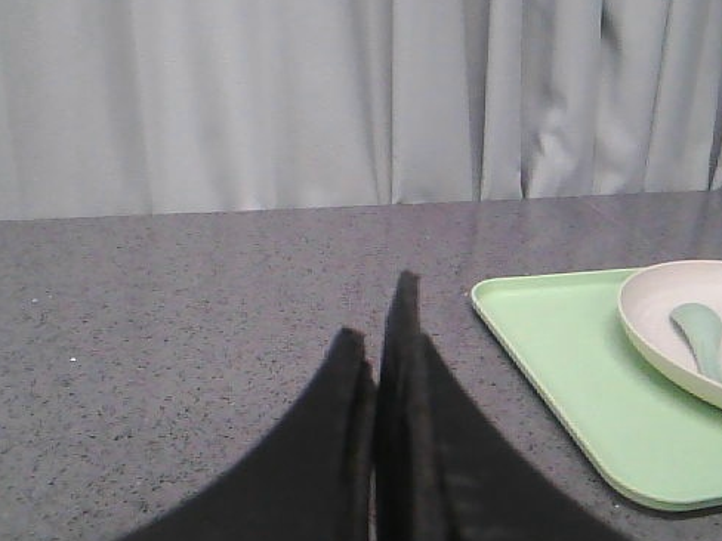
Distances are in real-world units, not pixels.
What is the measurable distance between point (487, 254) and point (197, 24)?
36.1 centimetres

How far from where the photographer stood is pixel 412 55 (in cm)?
73.9

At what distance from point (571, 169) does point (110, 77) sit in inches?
20.46

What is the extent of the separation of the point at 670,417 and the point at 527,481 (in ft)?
1.406

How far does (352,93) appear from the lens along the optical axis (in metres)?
0.759

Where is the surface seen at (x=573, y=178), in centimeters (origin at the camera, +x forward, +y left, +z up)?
(85.7, -25.5, 11.1)

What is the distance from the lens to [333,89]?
753 mm

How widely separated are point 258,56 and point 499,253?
0.312 meters

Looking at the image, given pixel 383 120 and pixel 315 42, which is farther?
pixel 383 120

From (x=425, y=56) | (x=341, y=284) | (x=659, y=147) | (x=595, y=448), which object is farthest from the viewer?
(x=659, y=147)

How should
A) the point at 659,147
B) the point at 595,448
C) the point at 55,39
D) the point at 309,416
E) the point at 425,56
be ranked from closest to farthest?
the point at 309,416 < the point at 595,448 < the point at 55,39 < the point at 425,56 < the point at 659,147

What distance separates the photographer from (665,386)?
1.613 ft

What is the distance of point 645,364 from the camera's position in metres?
0.516

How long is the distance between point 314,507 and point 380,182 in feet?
2.472

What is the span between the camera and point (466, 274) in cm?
65.4

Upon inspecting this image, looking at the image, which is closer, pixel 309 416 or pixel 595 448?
pixel 309 416

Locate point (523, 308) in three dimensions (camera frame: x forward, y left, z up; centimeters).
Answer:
(58.8, -13.2, -3.1)

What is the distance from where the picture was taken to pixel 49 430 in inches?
17.53

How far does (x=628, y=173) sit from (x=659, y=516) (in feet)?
1.867

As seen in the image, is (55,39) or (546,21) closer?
(55,39)

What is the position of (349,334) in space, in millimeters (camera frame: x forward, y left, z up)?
(120, 2, -11)

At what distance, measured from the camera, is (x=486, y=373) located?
50.6 cm

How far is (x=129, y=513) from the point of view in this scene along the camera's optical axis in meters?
0.387
